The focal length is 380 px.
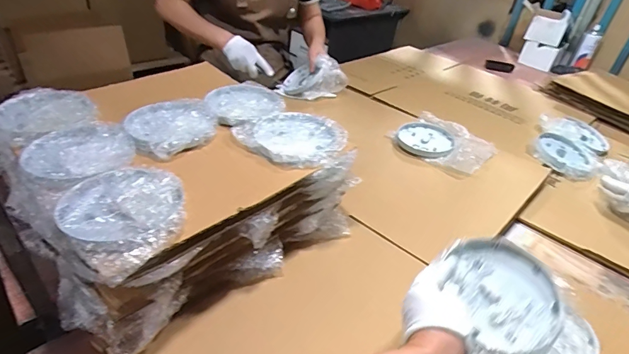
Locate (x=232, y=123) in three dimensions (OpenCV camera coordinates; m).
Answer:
(-0.135, -0.088, 0.634)

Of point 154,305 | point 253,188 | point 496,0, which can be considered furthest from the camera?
point 496,0

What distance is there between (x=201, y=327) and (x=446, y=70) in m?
1.144

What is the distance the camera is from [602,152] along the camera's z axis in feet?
3.219

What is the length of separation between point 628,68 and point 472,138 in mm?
986

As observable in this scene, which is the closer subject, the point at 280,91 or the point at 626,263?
the point at 626,263

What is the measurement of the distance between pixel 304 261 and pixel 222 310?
143 millimetres

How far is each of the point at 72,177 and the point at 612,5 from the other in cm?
172.8

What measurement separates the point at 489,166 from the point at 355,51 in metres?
1.247

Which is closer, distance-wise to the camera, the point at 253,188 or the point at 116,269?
the point at 116,269

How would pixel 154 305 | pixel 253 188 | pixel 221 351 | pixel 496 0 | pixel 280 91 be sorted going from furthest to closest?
pixel 496 0, pixel 280 91, pixel 253 188, pixel 221 351, pixel 154 305

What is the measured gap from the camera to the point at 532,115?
1094 mm

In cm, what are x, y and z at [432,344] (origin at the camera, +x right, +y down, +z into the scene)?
(11.5, 16.3, 37.2)

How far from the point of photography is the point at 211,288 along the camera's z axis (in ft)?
1.767

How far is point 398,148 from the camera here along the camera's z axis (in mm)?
883

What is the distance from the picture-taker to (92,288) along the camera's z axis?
44.3 centimetres

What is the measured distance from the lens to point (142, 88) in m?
0.752

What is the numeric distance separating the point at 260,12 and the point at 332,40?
0.781 meters

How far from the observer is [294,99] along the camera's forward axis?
1049mm

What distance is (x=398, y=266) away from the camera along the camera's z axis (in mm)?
657

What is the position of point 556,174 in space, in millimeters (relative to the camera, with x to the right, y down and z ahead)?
(553, -5, 877)

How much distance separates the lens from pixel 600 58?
1430mm
